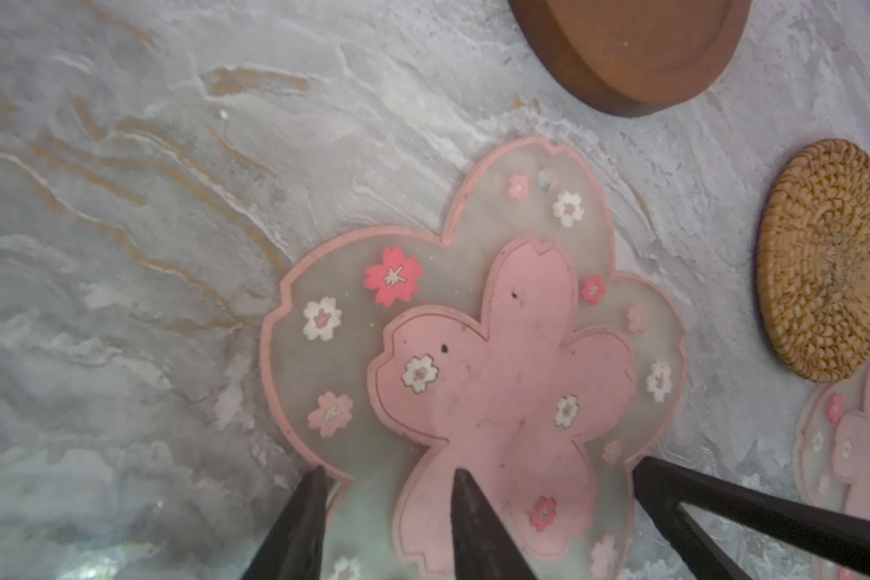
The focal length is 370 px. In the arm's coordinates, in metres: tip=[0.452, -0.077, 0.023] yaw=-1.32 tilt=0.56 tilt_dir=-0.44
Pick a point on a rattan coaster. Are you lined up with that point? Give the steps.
Rattan coaster: at (825, 245)
Going straight down, the gripper lands at: (380, 473)
Offset right in the image ≈ 0.217 m
Offset up in the image ≈ 0.060 m
Image right, in the arm's axes = (cos(yaw), sin(yaw)) = (cos(-1.32), sin(-1.32)) = (0.248, -0.969)
Image up, in the arm's axes = (-sin(yaw), cos(yaw)) = (0.969, 0.248)
Move = offset right × image right + offset up × image up = 0.217 × (0.248, -0.969) + 0.060 × (0.969, 0.248) = (0.112, -0.195) m
Goal = tip + move = (0.452, -0.077) + (0.112, -0.195) = (0.564, -0.272) m
Distance to move = √(0.112² + (-0.195)²) = 0.225 m
Lined up (within 0.02 m)? 0.225 ≥ 0.02, so no
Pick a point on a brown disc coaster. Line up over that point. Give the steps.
Brown disc coaster: at (630, 23)
Going straight down, the gripper lands at: (380, 473)
Offset right in the image ≈ 0.082 m
Offset up in the image ≈ 0.124 m
Image right, in the arm's axes = (cos(yaw), sin(yaw)) = (cos(-1.32), sin(-1.32)) = (0.248, -0.969)
Image up, in the arm's axes = (-sin(yaw), cos(yaw)) = (0.969, 0.248)
Move = offset right × image right + offset up × image up = 0.082 × (0.248, -0.969) + 0.124 × (0.969, 0.248) = (0.140, -0.049) m
Goal = tip + move = (0.452, -0.077) + (0.140, -0.049) = (0.592, -0.126) m
Distance to move = √(0.140² + (-0.049)²) = 0.148 m
Lined up before the move (within 0.02 m)? 0.148 ≥ 0.02, so no
